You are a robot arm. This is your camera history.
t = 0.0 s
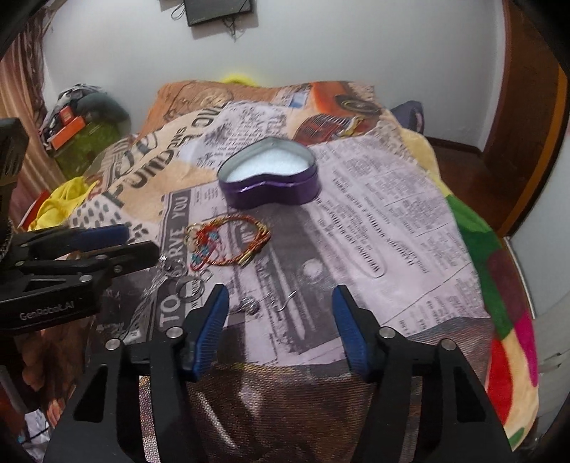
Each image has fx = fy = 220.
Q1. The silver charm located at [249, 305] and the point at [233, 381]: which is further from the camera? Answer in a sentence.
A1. Of the silver charm located at [249, 305] and the point at [233, 381], the one with the larger depth is the silver charm located at [249, 305].

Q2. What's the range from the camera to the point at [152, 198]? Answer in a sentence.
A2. From the viewpoint of this photo, the point at [152, 198] is 231 millimetres away.

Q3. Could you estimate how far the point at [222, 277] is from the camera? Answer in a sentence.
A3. The distance between the lens and the point at [222, 277] is 153 millimetres.

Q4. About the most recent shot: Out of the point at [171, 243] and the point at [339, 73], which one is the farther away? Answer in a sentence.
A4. Checking the point at [171, 243] against the point at [339, 73], the farther from the camera turns out to be the point at [339, 73].

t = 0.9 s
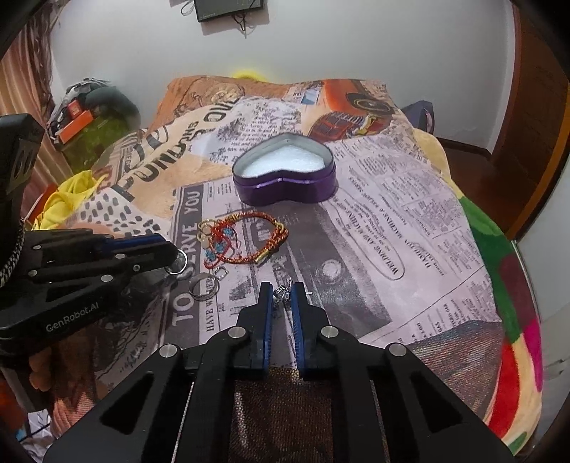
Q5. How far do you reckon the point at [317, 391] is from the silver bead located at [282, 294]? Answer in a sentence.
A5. Measured in 3D, the distance from the point at [317, 391] to the silver bead located at [282, 294] is 64 millimetres.

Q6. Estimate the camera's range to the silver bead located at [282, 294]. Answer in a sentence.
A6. From where the picture was taken, the silver bead located at [282, 294] is about 134 millimetres away.

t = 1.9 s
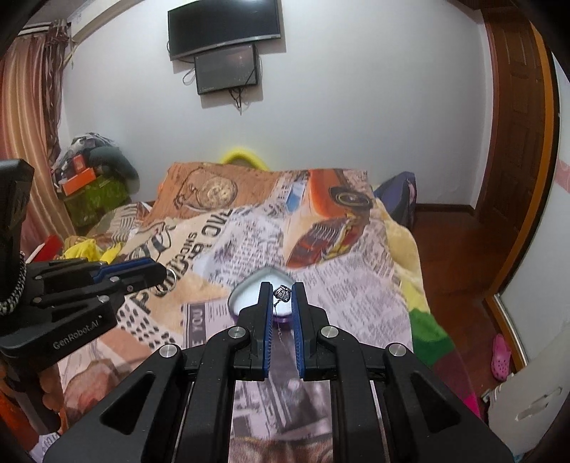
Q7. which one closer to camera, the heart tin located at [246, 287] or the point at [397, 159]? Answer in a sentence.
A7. Measured from the camera, the closer of the heart tin located at [246, 287] and the point at [397, 159] is the heart tin located at [246, 287].

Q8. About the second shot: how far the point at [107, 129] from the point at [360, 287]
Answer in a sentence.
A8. As the crow flies, the point at [107, 129] to the point at [360, 287] is 1797 millimetres.

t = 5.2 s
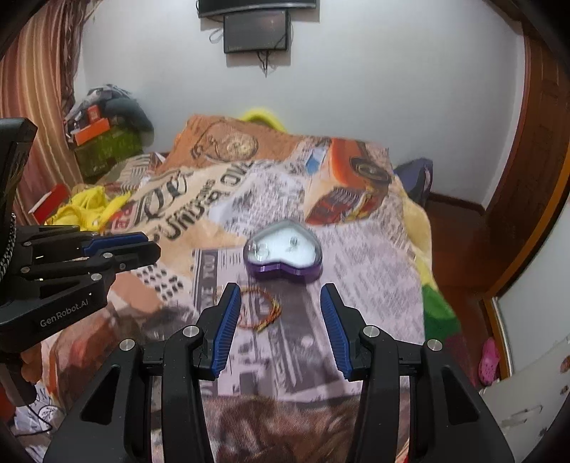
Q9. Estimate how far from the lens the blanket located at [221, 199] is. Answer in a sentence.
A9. The blanket located at [221, 199] appears at a camera distance of 372 millimetres.

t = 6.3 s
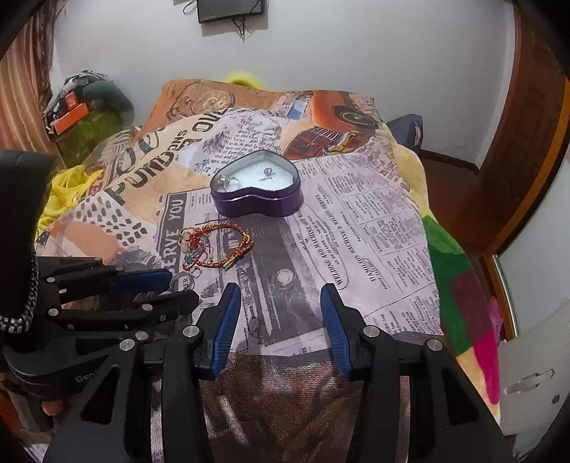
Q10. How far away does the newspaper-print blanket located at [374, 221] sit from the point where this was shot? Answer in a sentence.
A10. The newspaper-print blanket located at [374, 221] lies at roughly 218 millimetres from the camera.

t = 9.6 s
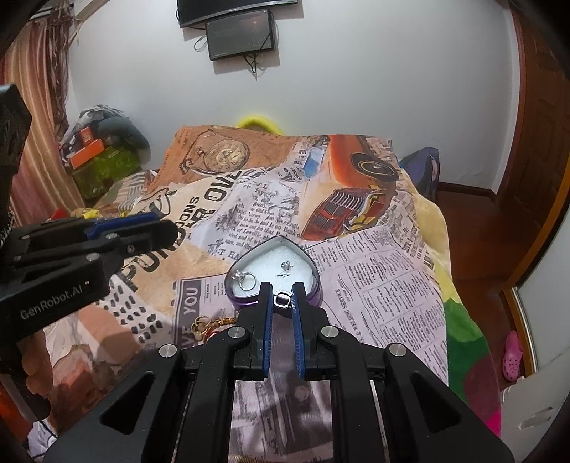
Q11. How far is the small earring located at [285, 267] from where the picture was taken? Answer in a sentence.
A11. In this image, the depth of the small earring located at [285, 267] is roughly 246 millimetres.

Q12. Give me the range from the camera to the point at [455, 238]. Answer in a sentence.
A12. The photo places the point at [455, 238] at a depth of 1042 millimetres.

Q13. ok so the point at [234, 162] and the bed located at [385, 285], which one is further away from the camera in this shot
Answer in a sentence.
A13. As for the point at [234, 162] and the bed located at [385, 285], the farther away is the point at [234, 162].

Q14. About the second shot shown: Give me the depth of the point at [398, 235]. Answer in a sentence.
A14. Measured from the camera, the point at [398, 235] is 154 millimetres away.

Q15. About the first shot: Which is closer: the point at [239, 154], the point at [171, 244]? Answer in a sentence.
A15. Checking the point at [239, 154] against the point at [171, 244], the one with less depth is the point at [171, 244].

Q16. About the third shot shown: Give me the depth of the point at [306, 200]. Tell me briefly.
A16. The depth of the point at [306, 200] is 697 millimetres.

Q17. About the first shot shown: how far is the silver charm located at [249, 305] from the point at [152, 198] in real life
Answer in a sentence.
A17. A straight line from the point at [152, 198] to the silver charm located at [249, 305] would be 187 millimetres long.

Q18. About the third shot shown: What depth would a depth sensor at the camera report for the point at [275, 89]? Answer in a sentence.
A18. The camera sees the point at [275, 89] at a depth of 1149 millimetres.

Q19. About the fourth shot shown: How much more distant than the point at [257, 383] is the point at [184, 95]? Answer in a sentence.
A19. The camera's distance to the point at [184, 95] is greater than its distance to the point at [257, 383] by 1061 millimetres.

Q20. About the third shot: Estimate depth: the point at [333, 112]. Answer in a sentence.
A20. Seen from the camera, the point at [333, 112] lies at a depth of 1208 millimetres.

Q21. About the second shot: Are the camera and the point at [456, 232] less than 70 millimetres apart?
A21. no

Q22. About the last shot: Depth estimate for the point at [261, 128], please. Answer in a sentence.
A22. The point at [261, 128] has a depth from the camera of 1280 millimetres.

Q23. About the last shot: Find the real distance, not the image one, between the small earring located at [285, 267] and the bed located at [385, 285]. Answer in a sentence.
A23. The Euclidean distance from the small earring located at [285, 267] to the bed located at [385, 285] measures 118 millimetres.

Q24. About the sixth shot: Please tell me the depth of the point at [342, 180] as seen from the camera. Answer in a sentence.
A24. The z-distance from the camera to the point at [342, 180] is 535 millimetres.

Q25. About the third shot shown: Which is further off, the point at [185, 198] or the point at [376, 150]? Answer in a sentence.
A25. In terms of distance to the camera, between the point at [185, 198] and the point at [376, 150] the larger belongs to the point at [376, 150].

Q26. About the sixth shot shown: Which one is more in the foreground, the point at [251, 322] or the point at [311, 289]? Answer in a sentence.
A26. Looking at the point at [251, 322] and the point at [311, 289], the camera sits closer to the point at [251, 322].

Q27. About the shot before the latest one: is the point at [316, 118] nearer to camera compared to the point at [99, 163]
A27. yes

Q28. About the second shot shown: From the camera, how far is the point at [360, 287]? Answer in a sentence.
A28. From the lens, the point at [360, 287] is about 127 millimetres away.

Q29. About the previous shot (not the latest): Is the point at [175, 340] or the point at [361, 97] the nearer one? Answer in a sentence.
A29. Of the point at [175, 340] and the point at [361, 97], the one in front from the camera's view is the point at [175, 340].

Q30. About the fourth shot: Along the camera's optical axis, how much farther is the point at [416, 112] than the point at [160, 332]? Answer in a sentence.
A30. The distance from the camera to the point at [416, 112] exceeds that to the point at [160, 332] by 885 millimetres.

